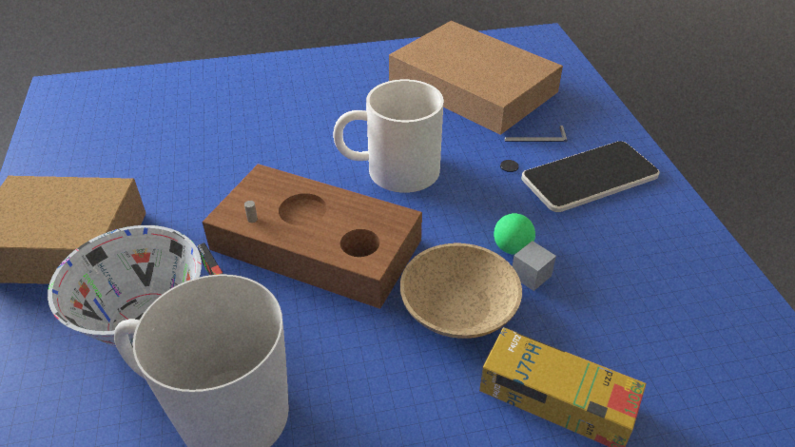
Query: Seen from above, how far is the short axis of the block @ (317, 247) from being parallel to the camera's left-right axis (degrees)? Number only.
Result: 66
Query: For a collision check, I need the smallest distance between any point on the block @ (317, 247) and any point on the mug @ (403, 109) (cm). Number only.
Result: 5.7
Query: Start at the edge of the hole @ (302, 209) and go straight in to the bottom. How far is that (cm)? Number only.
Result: 0.7
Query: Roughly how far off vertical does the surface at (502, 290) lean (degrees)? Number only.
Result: 49
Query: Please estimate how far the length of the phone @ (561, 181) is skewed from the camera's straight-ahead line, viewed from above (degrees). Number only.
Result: 65
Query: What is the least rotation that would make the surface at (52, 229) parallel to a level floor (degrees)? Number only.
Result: 0
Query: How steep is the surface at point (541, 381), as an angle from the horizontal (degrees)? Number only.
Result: 0
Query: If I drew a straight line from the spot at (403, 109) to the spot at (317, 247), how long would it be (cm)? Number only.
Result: 21.5
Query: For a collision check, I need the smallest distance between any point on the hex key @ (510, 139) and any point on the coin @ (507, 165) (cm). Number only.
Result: 3.6
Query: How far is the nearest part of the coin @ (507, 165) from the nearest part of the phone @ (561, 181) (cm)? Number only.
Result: 1.1
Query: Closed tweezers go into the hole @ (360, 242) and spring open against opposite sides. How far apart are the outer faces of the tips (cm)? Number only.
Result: 3.7
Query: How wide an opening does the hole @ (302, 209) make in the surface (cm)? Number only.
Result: 4.7
